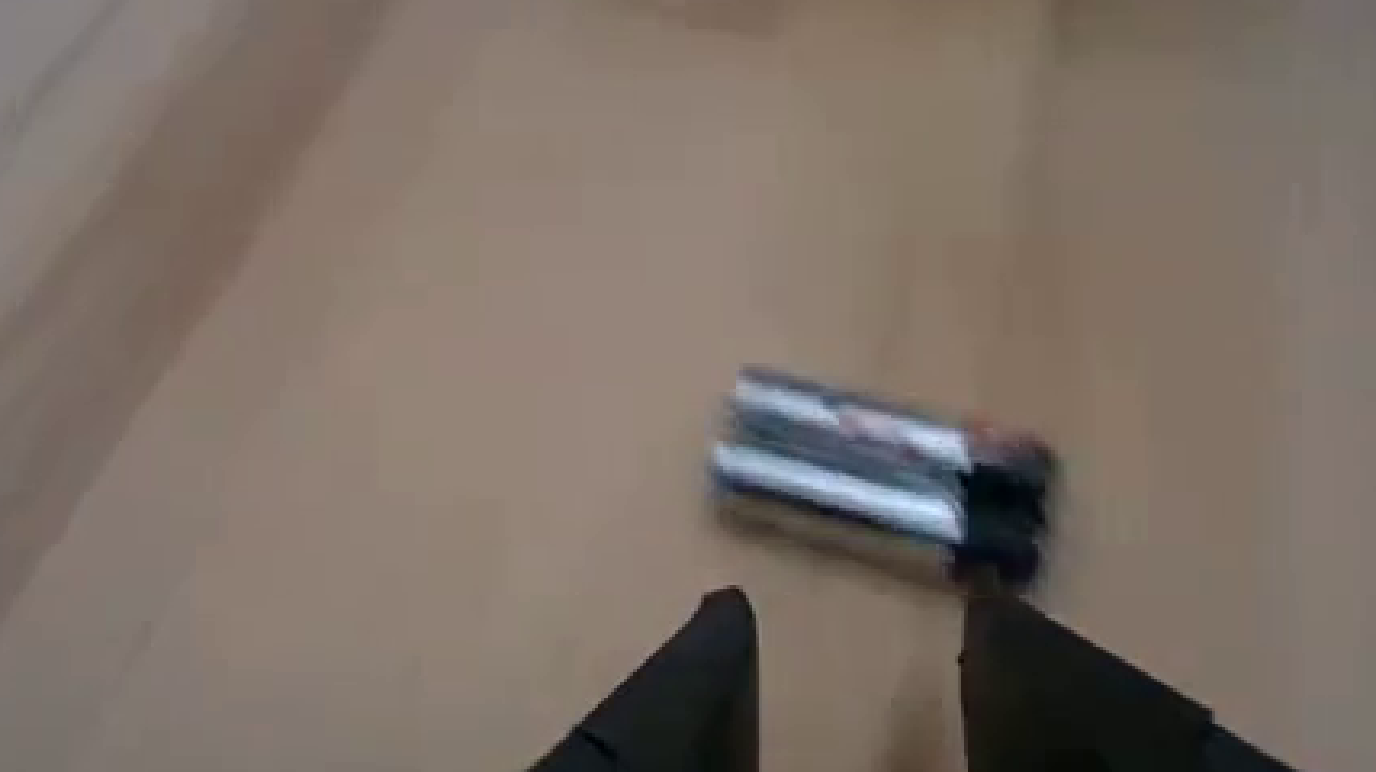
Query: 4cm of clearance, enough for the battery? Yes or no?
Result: Yes.
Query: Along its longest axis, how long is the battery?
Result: 4.2cm.
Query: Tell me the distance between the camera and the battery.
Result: 12.9cm.
